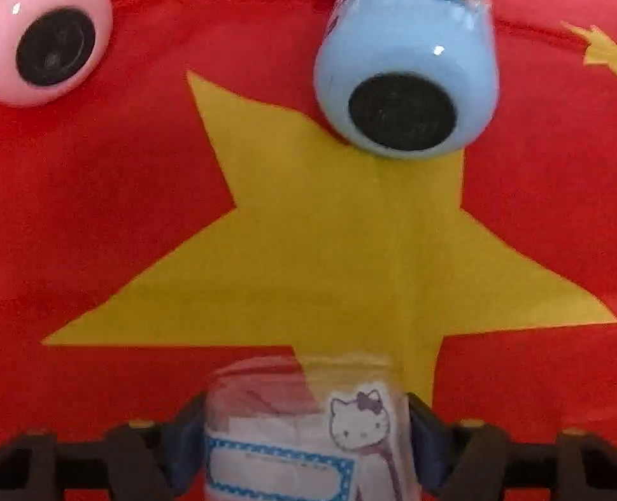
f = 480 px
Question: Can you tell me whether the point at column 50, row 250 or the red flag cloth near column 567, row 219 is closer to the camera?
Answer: The point at column 50, row 250 is in front.

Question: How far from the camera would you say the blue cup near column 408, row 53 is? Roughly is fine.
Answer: Its depth is about 7 inches.

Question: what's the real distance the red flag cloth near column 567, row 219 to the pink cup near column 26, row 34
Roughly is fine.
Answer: 11 inches

